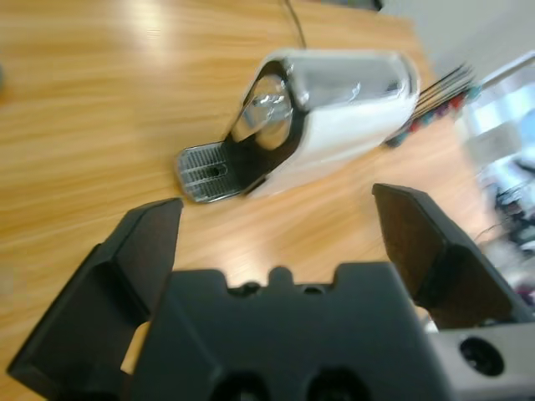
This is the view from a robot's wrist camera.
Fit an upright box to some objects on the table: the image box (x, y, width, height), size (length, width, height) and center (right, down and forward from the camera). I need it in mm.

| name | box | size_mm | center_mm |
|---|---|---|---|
| white coffee machine | [176, 49, 244, 154] | [255, 102, 222] | [28, -79, 337] |

